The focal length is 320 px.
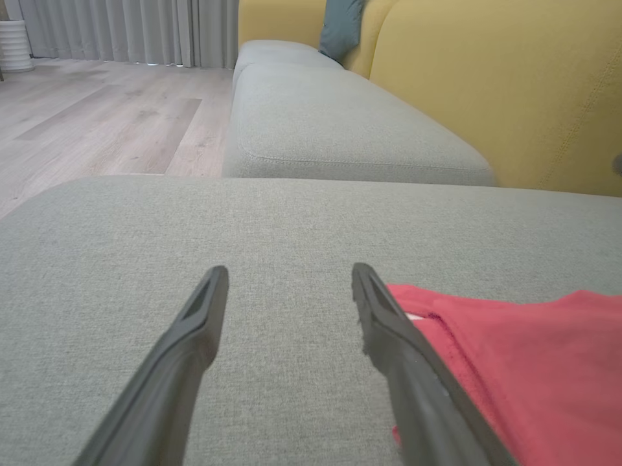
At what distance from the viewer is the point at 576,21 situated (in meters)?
0.582

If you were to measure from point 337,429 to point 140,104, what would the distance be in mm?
2235

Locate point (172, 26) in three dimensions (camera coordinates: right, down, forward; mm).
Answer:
(-1328, -1987, 2982)

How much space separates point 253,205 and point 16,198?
1.048 metres

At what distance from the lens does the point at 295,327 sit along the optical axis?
0.210 m

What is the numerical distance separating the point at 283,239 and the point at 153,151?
129.4 centimetres

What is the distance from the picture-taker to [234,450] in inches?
5.86

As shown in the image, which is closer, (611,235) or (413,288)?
(413,288)

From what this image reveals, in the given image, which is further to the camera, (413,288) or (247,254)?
(247,254)

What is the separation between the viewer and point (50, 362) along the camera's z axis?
0.170m

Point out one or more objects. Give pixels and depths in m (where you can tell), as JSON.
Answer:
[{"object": "yellow backrest", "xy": [521, 77], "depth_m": 0.680}, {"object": "garment", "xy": [554, 362]}]

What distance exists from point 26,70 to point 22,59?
0.096m

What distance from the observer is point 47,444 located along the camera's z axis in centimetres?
13.7

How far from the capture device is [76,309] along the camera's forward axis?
20.3cm

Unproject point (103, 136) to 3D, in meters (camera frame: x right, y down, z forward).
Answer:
(-0.970, -0.455, 1.416)

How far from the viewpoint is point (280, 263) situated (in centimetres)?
26.0

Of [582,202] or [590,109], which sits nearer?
[582,202]

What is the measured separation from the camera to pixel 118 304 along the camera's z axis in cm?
21.0
